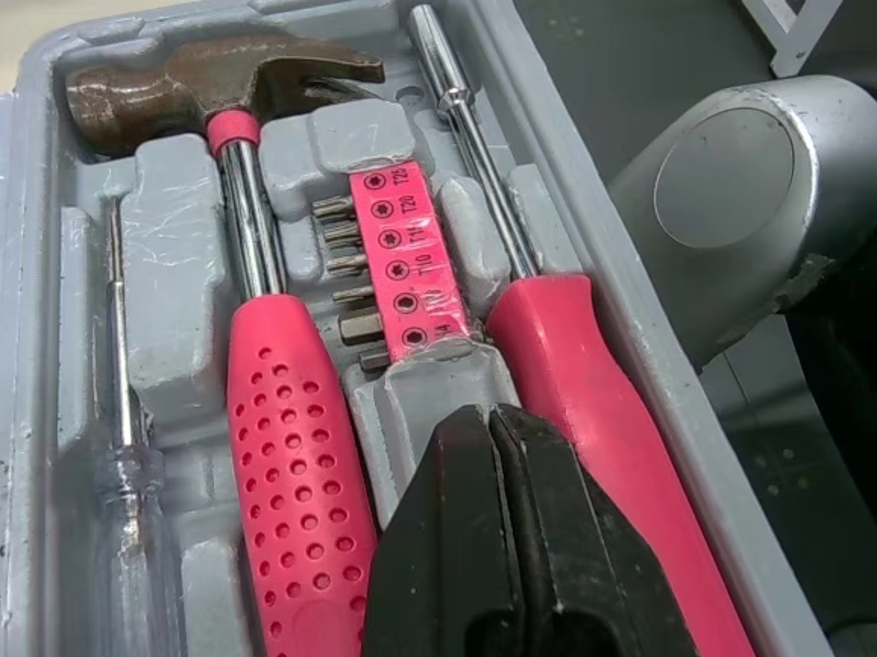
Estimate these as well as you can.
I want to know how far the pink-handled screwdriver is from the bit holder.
It comes to 4.9 cm.
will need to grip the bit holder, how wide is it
About 1.6 cm, judging by the image.
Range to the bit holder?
Looks like 11.9 cm.
